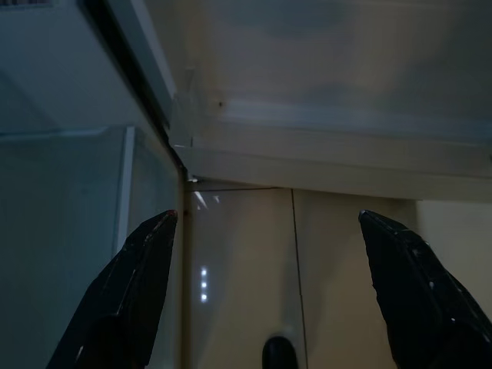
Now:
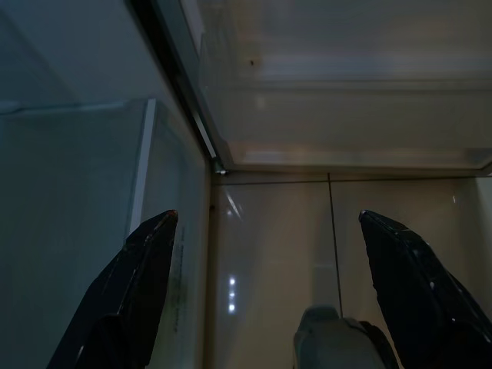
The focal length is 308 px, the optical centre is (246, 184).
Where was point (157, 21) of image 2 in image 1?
[137, 70]
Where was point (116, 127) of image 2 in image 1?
[97, 152]
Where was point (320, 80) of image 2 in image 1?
[279, 121]
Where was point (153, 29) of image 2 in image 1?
[133, 74]
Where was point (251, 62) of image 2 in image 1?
[220, 103]
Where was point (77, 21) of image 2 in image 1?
[63, 67]
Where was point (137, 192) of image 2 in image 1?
[118, 216]
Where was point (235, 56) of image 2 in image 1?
[206, 100]
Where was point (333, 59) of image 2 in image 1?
[290, 105]
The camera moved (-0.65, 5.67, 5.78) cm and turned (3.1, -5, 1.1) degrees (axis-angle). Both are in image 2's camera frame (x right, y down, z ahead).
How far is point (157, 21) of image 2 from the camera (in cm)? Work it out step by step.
Same point in image 1: (137, 70)
Lens distortion: small
With the camera's turn undone = (137, 70) rotated by (-3.1, 5, -1.1) degrees = (166, 93)
Parallax in y = 93 - 21 = 72 px
Pixels from centre = 93 - 184 = -91 px
Depth = (focal length × move down - pixels from centre × move ahead) / parallax = (308 × 5.67 - (-91) × 5.78) / 72 = (1746.36 - (-525.98)) / 72 = 2272.34 / 72 = 31.6 cm
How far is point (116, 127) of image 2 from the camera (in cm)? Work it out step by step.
Same point in image 1: (97, 152)
Lens distortion: small
With the camera's turn undone = (97, 152) rotated by (-3.1, 5, -1.1) degrees = (129, 172)
Parallax in y = 172 - 127 = 45 px
Pixels from centre = 172 - 184 = -12 px
Depth = (focal length × move down - pixels from centre × move ahead) / parallax = (308 × 5.67 - (-12) × 5.78) / 45 = (1746.36 - (-69.36)) / 45 = 1815.72 / 45 = 40.3 cm
